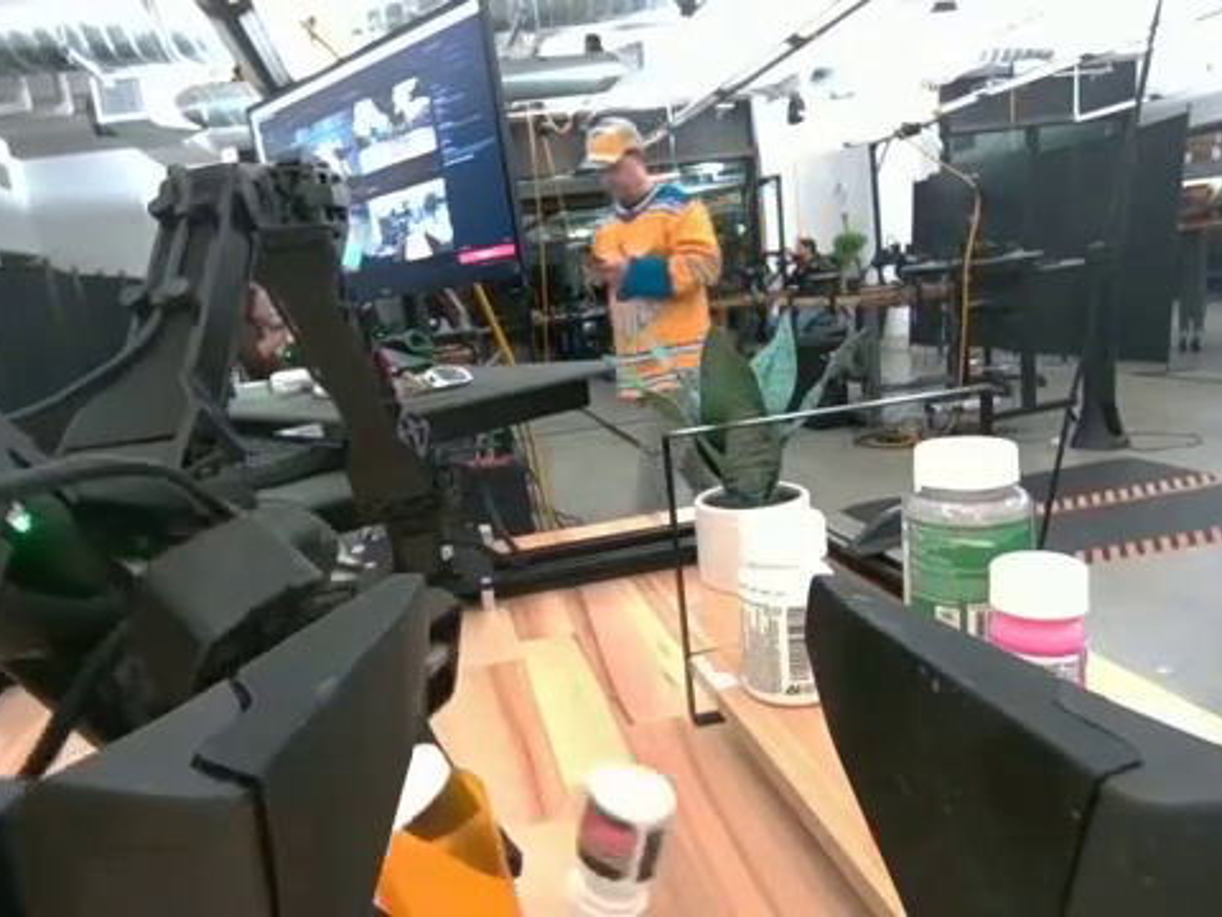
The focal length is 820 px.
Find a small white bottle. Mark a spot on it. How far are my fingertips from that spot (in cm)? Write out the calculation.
Where the fingertips would meet: at (629, 603), depth ≈ 10.9 cm
Small white bottle: at (785, 556), depth ≈ 40.5 cm
Forward = object depth - fingertip depth = 40.5 - 10.9 = 29.6 cm
Right of the fingertips ≈ 10.6 cm
Down from the fingertips ≈ 2.8 cm
Distance = √(forward² + right² + down²) = √(29.6² + 10.6² + 2.8²) = 31.6 cm
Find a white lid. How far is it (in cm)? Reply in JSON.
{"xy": [1039, 576], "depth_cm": 34.9}
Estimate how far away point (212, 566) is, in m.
0.251
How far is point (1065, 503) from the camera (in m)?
3.128
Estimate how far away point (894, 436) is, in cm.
427.9
